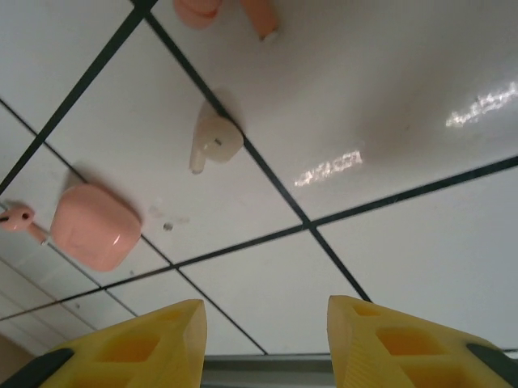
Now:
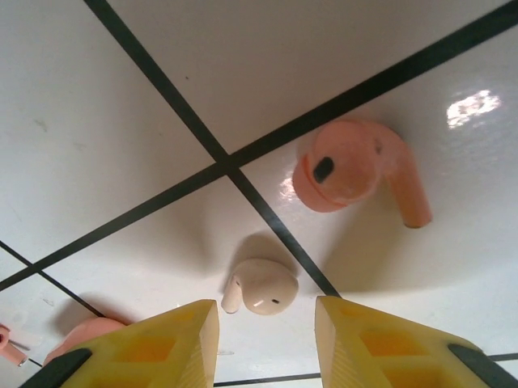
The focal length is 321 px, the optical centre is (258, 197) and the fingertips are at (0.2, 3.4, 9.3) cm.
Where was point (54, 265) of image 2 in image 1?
[53, 133]
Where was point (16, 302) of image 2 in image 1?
[33, 179]
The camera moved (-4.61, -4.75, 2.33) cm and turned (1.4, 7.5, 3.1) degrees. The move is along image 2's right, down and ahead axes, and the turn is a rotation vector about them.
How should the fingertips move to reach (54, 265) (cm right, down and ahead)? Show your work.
Same point in image 1: (53, 133)
Lens distortion: small
With the camera's turn undone = (53, 133) rotated by (-1.4, -7.5, -3.1) degrees = (-14, 149)
Shift in y = 149 - 265 = -116 px
Pixels from centre = 149 - 197 = -48 px
Depth = (focal length * move down - pixels from centre * move ahead) / shift = (321 * (-4.75) - (-48) * 2.33) / (-116) = (-1524.75 - (-111.84)) / (-116) = -1412.91 / (-116) = 12.2 cm
Right of the camera = (x - centre x) * depth / focal length = (54 - 258) * 12.2 / 321 = -7.8 cm
Down from the camera = (y - centre y) * depth / focal length = (265 - 197) * 12.2 / 321 = 2.6 cm
Offset = (right, down, depth) - fingertips = (-7.8, 2.6, 12.2) - (0.2, 3.4, 9.3) = (-8.0, -0.8, 2.9) cm
Between the fingers? no
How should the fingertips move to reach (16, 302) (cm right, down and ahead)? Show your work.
Same point in image 1: (33, 179)
Lens distortion: small
With the camera's turn undone = (33, 179) rotated by (-1.4, -7.5, -3.1) degrees = (-37, 200)
Shift in y = 200 - 302 = -102 px
Pixels from centre = 200 - 197 = 3 px
Depth = (focal length * move down - pixels from centre * move ahead) / shift = (321 * (-4.75) - 3 * 2.33) / (-102) = (-1524.75 - 6.99) / (-102) = -1531.74 / (-102) = 15.0 cm
Right of the camera ~ -11.5 cm
Down from the camera ~ 5.0 cm
Offset = (right, down, depth) - fingertips = (-11.5, 5.0, 15.0) - (0.2, 3.4, 9.3) = (-11.7, 1.6, 5.7) cm
Between the fingers? no
